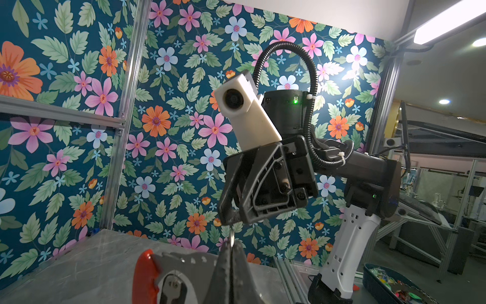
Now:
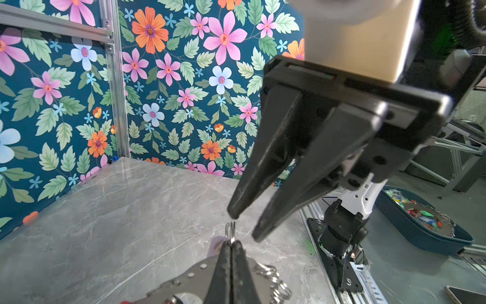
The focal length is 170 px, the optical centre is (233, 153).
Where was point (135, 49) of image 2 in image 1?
[141, 132]
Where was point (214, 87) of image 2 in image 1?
[204, 165]
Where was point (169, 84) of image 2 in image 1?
[165, 161]
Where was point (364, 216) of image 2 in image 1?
[344, 295]
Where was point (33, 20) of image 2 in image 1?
[66, 114]
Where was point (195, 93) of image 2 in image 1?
[187, 169]
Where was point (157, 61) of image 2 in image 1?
[158, 142]
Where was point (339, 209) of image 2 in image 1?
[319, 286]
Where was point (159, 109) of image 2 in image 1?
[152, 182]
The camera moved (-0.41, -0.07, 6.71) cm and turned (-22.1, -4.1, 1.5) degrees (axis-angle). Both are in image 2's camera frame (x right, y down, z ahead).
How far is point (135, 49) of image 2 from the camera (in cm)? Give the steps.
Same point in image 1: (141, 132)
Lens distortion: small, but non-square pixels can throw off triangulation
Depth ≈ 58.6 cm
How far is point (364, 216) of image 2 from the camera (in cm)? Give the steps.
Same point in image 1: (344, 295)
Lens distortion: small, but non-square pixels can throw off triangulation
Depth ≈ 37.9 cm
